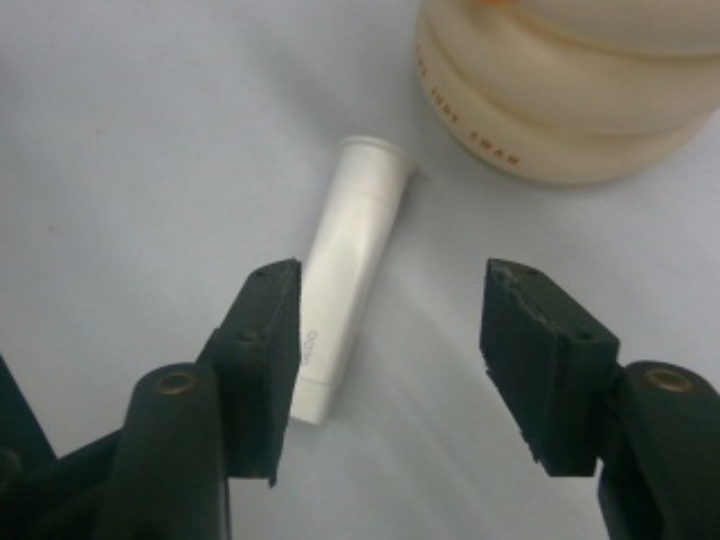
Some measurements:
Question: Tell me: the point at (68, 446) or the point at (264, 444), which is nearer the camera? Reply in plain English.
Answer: It's the point at (264, 444).

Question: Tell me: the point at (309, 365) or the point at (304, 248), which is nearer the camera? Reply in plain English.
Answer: It's the point at (309, 365).

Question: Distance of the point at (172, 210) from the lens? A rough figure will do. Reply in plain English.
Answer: Roughly 7 in.

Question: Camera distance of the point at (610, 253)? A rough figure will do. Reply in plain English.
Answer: That's 7 in.

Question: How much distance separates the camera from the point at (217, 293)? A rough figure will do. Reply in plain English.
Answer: I'd say 7 in.

